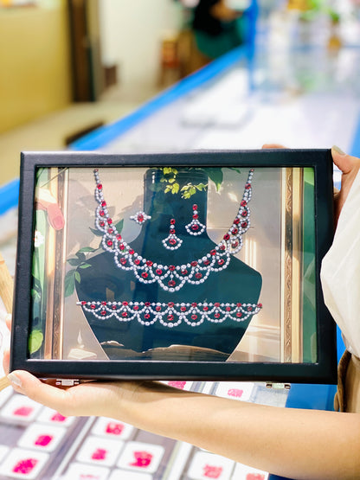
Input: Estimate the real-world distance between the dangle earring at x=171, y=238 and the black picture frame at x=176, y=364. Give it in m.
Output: about 0.128 meters
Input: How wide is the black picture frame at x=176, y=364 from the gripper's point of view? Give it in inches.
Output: about 12.0 inches
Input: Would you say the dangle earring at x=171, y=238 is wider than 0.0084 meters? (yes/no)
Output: yes
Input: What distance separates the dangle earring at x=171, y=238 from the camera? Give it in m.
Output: about 0.882 meters
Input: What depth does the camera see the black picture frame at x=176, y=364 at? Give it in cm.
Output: about 85.6 centimeters
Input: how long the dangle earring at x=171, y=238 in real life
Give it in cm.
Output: about 3.2 centimeters
